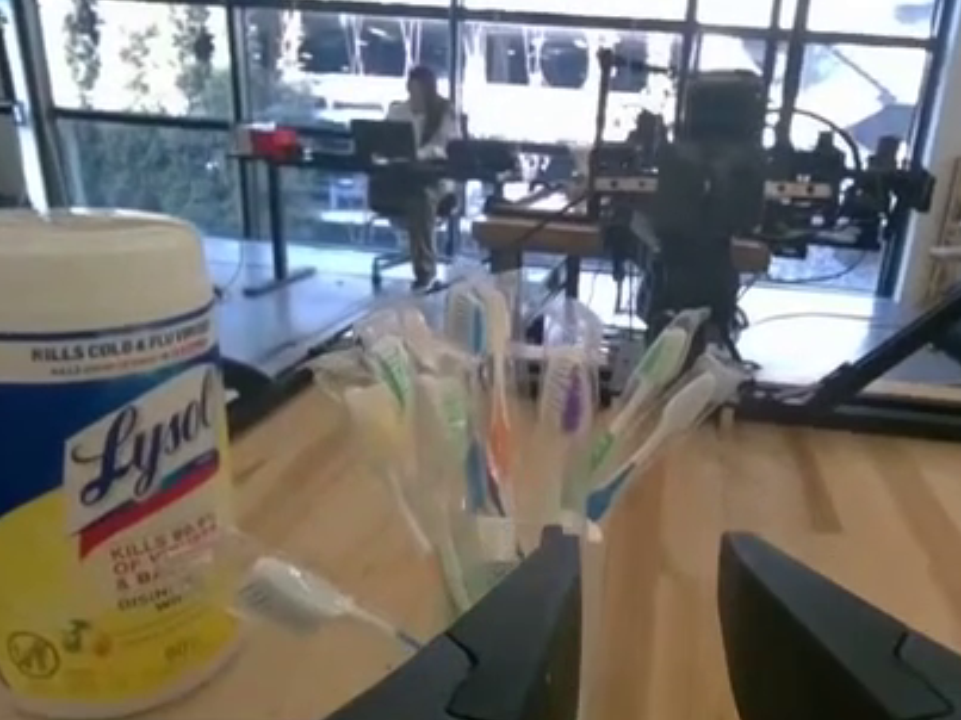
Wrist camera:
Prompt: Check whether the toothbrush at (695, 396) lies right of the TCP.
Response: Yes.

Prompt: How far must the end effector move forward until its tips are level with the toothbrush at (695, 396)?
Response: The toothbrush at (695, 396): 24.0 centimetres.

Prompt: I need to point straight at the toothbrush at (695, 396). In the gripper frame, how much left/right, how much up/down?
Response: Move 3.8 centimetres to the right and 5.6 centimetres down.

